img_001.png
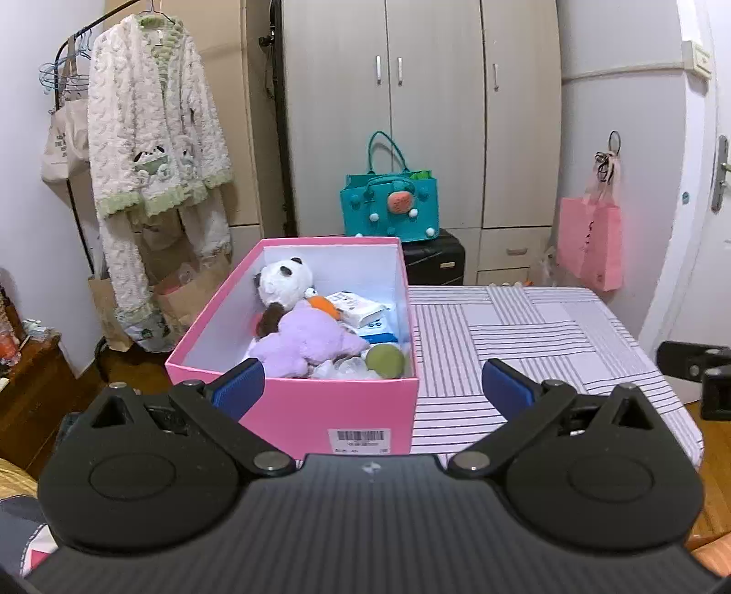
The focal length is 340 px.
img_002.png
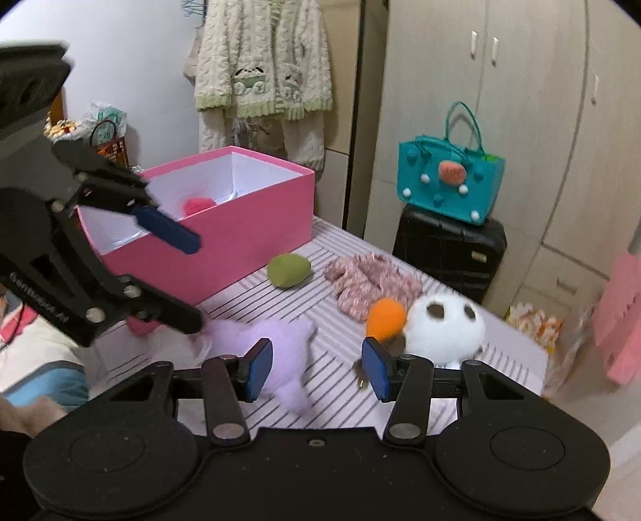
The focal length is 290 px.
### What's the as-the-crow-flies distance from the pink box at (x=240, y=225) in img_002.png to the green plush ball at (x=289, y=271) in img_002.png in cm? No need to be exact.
Best guess: 8 cm.

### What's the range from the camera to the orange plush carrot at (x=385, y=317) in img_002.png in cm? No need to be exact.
29 cm.

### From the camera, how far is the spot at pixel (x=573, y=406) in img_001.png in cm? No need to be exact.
Close to 8 cm.

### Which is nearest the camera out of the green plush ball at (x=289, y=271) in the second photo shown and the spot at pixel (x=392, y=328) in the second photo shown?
The spot at pixel (x=392, y=328) in the second photo shown is the nearer one.

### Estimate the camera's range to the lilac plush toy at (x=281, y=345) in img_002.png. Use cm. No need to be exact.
It's about 25 cm away.

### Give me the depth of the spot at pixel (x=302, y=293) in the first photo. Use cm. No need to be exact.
It's roughly 45 cm from the lens.

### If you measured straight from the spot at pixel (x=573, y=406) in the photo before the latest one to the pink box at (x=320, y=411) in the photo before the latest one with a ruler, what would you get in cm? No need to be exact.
Estimated: 20 cm.

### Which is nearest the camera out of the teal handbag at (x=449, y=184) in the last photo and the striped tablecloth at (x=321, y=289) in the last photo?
Pretty sure it's the striped tablecloth.

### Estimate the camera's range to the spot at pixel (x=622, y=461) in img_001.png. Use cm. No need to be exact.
Estimated at 5 cm.

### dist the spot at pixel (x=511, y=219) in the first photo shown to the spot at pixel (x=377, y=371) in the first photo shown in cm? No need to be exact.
Around 113 cm, point to point.

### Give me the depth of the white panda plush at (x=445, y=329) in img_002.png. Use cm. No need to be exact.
Looks like 25 cm.

